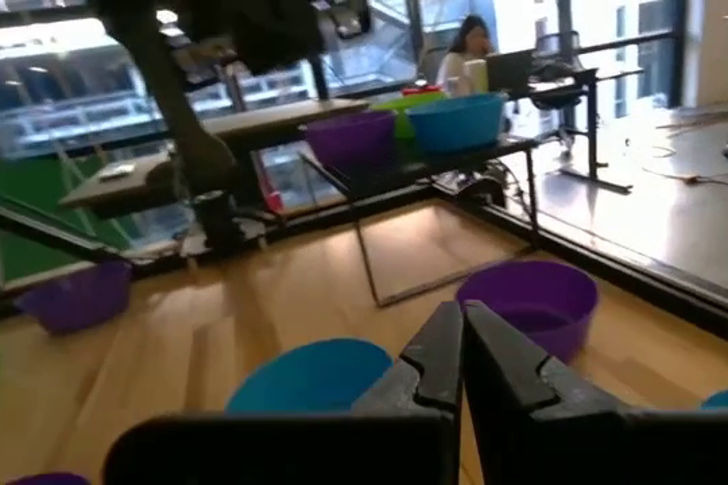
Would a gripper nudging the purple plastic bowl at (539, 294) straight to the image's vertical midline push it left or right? left
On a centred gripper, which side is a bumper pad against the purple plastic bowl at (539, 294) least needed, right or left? left
